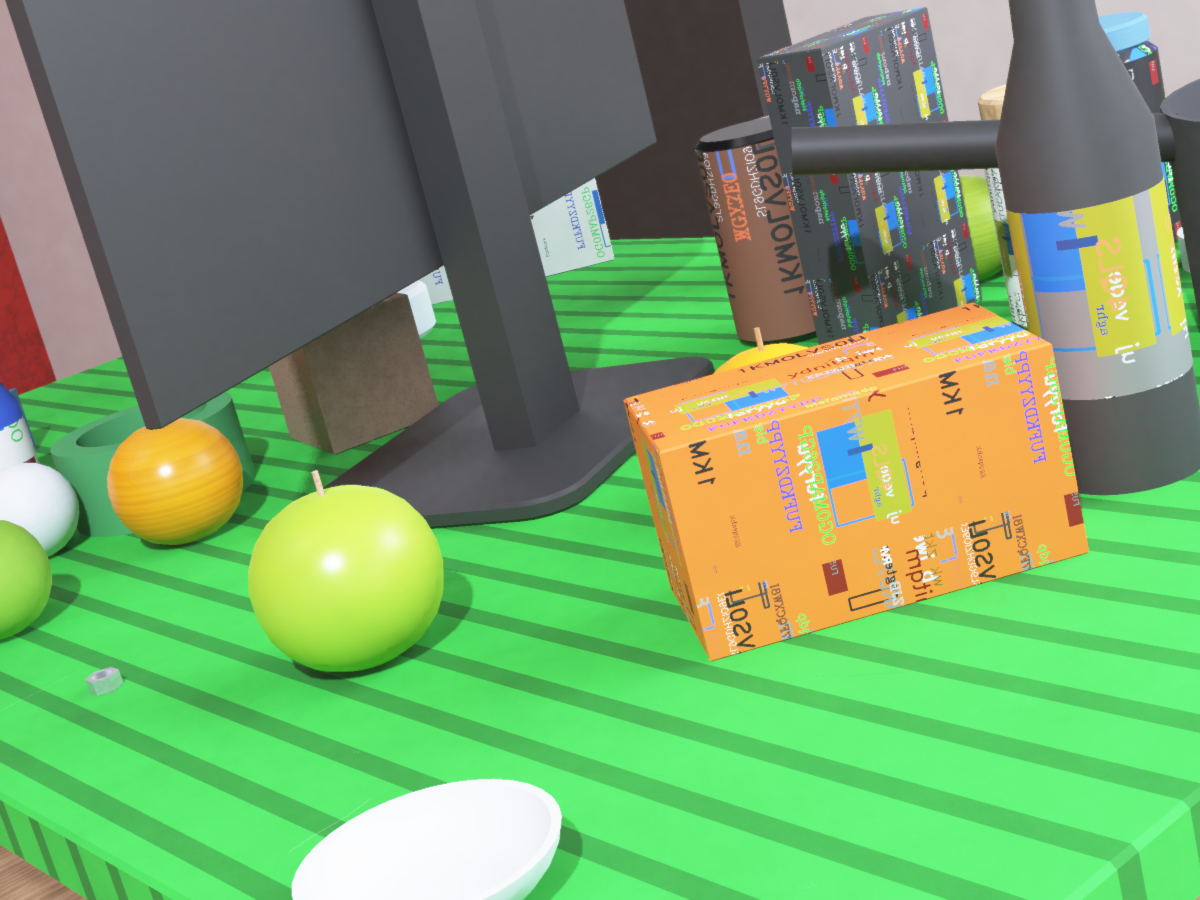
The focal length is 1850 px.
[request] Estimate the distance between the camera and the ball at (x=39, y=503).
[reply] 0.990 m
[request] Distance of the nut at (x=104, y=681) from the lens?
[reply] 0.787 m
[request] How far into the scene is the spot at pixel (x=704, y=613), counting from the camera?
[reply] 0.661 m
